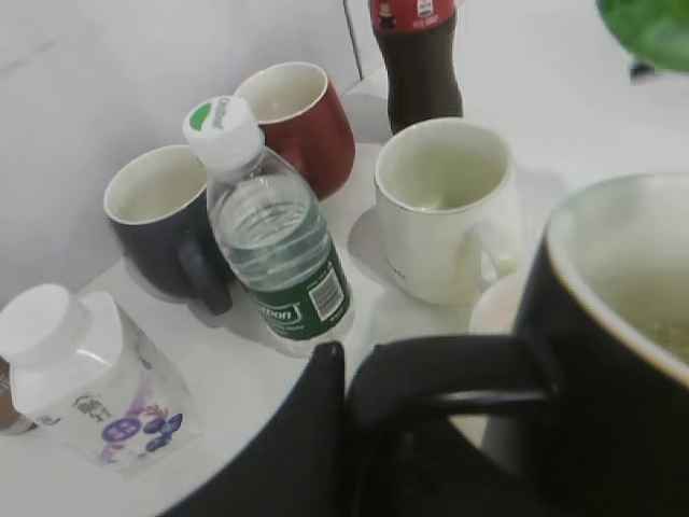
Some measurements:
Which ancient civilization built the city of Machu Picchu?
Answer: The Inca
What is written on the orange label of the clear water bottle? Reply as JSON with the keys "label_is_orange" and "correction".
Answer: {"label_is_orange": false, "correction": "The label on the clear water bottle is green, not orange, and it has a barcode and partly visible white lettering."}
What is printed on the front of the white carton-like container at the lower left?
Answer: It has purple designs that include a picture of dark berries.
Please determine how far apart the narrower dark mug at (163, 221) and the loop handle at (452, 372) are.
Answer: 11.4 inches
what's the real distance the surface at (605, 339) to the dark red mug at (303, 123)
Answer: 13.4 inches
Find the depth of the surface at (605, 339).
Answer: 2.9 inches
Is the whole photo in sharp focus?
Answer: No, the image is rather soft, and the closest objects at the right and bottom look blurry.
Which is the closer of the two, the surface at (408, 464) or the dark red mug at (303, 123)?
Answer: the surface at (408, 464)
